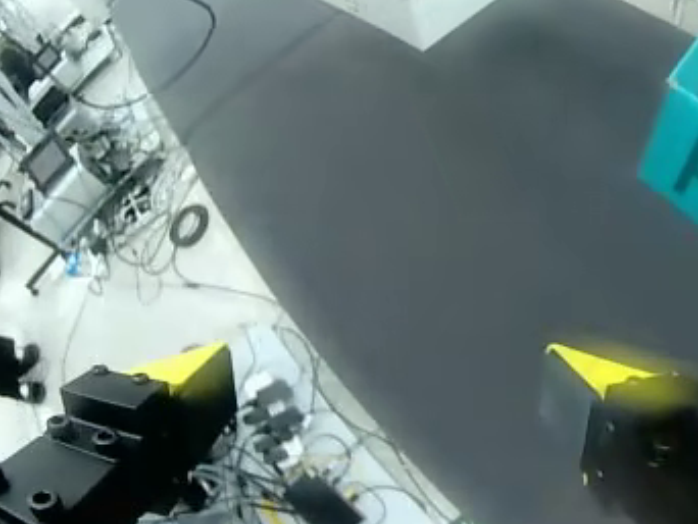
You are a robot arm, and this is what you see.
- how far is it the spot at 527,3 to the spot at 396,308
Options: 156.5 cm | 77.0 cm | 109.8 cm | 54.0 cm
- 54.0 cm
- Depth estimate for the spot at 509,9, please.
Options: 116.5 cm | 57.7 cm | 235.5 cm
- 57.7 cm
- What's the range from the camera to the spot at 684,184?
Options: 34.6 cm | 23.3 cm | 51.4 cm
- 34.6 cm
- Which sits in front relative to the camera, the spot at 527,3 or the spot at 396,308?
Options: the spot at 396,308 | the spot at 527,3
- the spot at 396,308
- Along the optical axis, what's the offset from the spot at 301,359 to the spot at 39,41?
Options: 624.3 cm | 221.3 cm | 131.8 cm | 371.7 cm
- 131.8 cm
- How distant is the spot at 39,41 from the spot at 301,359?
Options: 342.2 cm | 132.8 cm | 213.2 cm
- 342.2 cm
